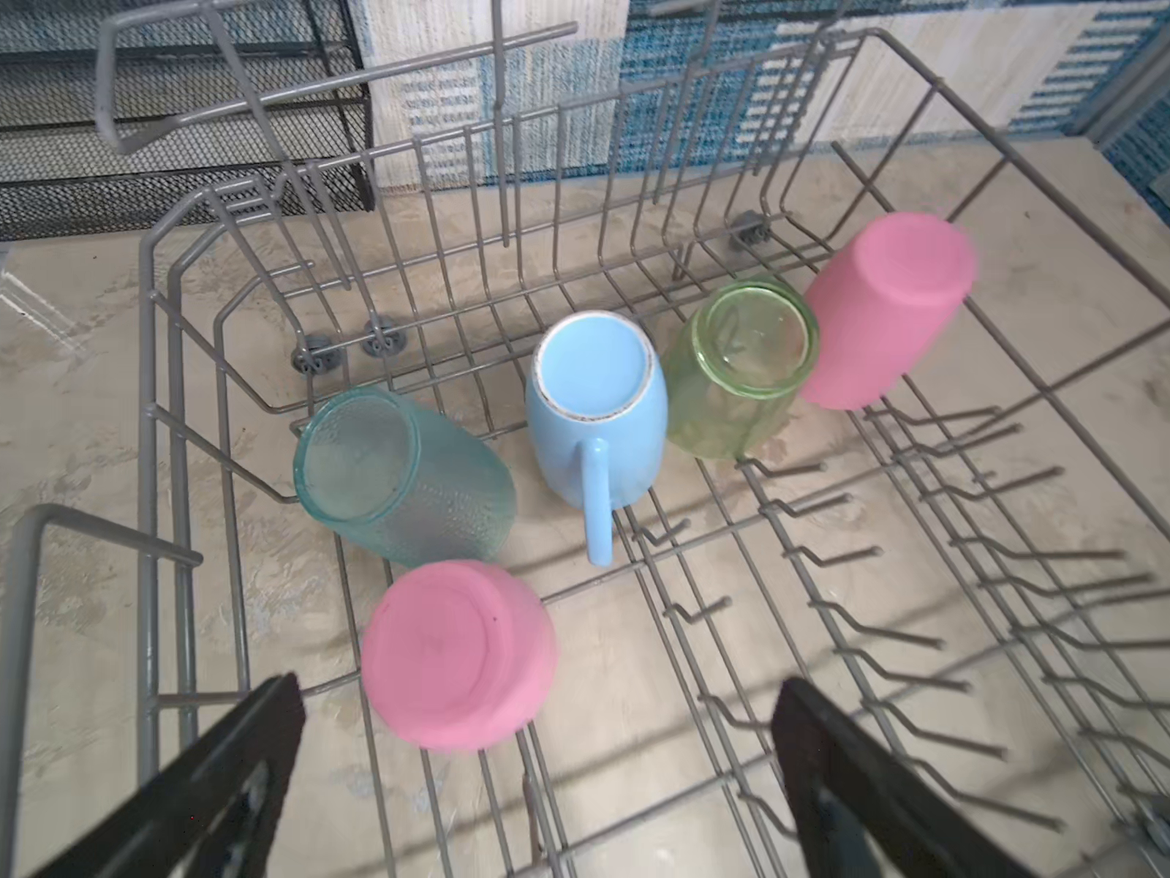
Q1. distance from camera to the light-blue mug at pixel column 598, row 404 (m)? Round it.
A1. I'd say 0.23m.

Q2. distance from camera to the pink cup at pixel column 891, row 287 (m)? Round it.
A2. I'd say 0.26m.

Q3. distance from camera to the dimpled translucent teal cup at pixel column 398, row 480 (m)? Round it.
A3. I'd say 0.20m.

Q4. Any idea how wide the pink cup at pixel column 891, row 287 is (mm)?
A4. Looks like 70mm.

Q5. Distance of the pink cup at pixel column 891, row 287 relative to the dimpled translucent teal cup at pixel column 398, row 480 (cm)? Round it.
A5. About 26cm.

